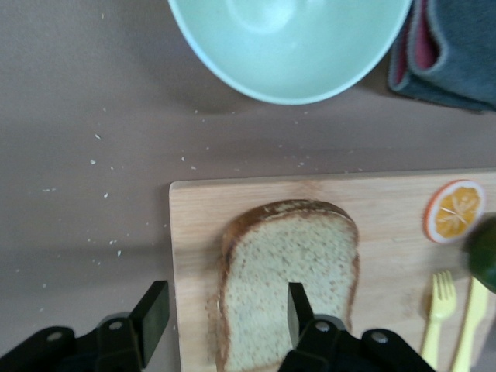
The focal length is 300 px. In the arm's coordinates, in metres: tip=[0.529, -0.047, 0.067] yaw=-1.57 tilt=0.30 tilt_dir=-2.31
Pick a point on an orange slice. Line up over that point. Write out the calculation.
Orange slice: pixel (455, 208)
Where the gripper would land: (217, 248)
Error right in the image ≈ 0.201 m
Error up in the image ≈ 0.012 m
Image right, in the arm's axes = (cos(yaw), sin(yaw)) = (cos(-1.57), sin(-1.57)) = (0.001, -1.000)
Image up, in the arm's axes = (-sin(yaw), cos(yaw)) = (1.000, 0.001)
Move = error right · image right + error up · image up = 0.201 · (0.001, -1.000) + 0.012 · (1.000, 0.001) = (0.012, -0.201) m
Goal = tip + move = (0.529, -0.047) + (0.012, -0.201) = (0.541, -0.248) m
Distance to move = √(0.012² + (-0.201)²) = 0.201 m
Already lined up (within 0.02 m)? 0.201 ≥ 0.02, so no
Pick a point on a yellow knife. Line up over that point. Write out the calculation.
Yellow knife: pixel (477, 296)
Where the gripper would land: (217, 248)
Error right in the image ≈ 0.258 m
Error up in the image ≈ -0.090 m
Image right, in the arm's axes = (cos(yaw), sin(yaw)) = (cos(-1.57), sin(-1.57)) = (0.001, -1.000)
Image up, in the arm's axes = (-sin(yaw), cos(yaw)) = (1.000, 0.001)
Move = error right · image right + error up · image up = 0.258 · (0.001, -1.000) + (-0.090) · (1.000, 0.001) = (-0.090, -0.258) m
Goal = tip + move = (0.529, -0.047) + (-0.090, -0.258) = (0.439, -0.305) m
Distance to move = √((-0.090)² + (-0.258)²) = 0.273 m
Already lined up (within 0.02 m)? 0.273 ≥ 0.02, so no
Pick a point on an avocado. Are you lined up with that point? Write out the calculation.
Avocado: pixel (481, 242)
Where the gripper would land: (217, 248)
Error right in the image ≈ 0.220 m
Error up in the image ≈ -0.015 m
Image right, in the arm's axes = (cos(yaw), sin(yaw)) = (cos(-1.57), sin(-1.57)) = (0.001, -1.000)
Image up, in the arm's axes = (-sin(yaw), cos(yaw)) = (1.000, 0.001)
Move = error right · image right + error up · image up = 0.220 · (0.001, -1.000) + (-0.015) · (1.000, 0.001) = (-0.015, -0.220) m
Goal = tip + move = (0.529, -0.047) + (-0.015, -0.220) = (0.514, -0.267) m
Distance to move = √((-0.015)² + (-0.220)²) = 0.221 m
Lined up (within 0.02 m)? 0.221 ≥ 0.02, so no
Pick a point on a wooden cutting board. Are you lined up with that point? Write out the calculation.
Wooden cutting board: pixel (386, 203)
Where the gripper would land: (217, 248)
Error right in the image ≈ 0.136 m
Error up in the image ≈ 0.021 m
Image right, in the arm's axes = (cos(yaw), sin(yaw)) = (cos(-1.57), sin(-1.57)) = (0.001, -1.000)
Image up, in the arm's axes = (-sin(yaw), cos(yaw)) = (1.000, 0.001)
Move = error right · image right + error up · image up = 0.136 · (0.001, -1.000) + 0.021 · (1.000, 0.001) = (0.021, -0.136) m
Goal = tip + move = (0.529, -0.047) + (0.021, -0.136) = (0.550, -0.183) m
Distance to move = √(0.021² + (-0.136)²) = 0.138 m
Lined up (within 0.02 m)? 0.138 ≥ 0.02, so no
